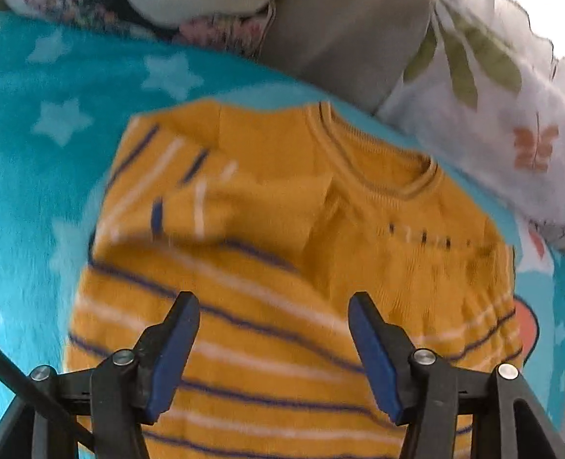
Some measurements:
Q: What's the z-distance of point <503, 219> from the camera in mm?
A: 346 millimeters
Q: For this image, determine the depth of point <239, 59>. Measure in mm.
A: 261 millimeters
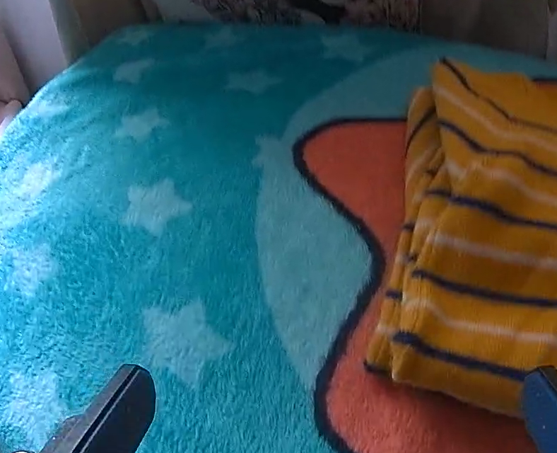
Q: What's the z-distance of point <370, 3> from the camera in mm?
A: 407 millimeters
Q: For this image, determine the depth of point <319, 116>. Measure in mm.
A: 355 millimeters
